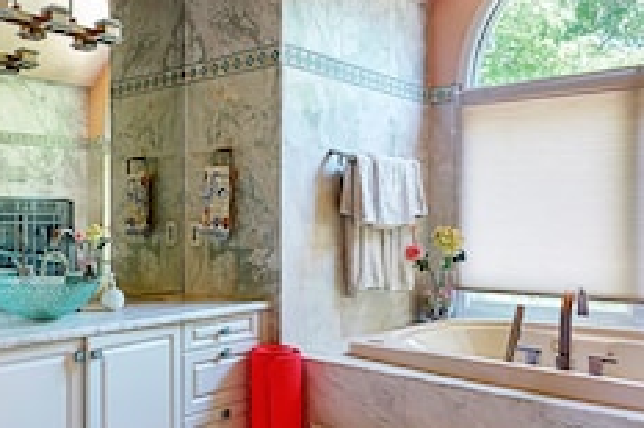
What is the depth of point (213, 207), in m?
3.152
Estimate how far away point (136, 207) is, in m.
3.416
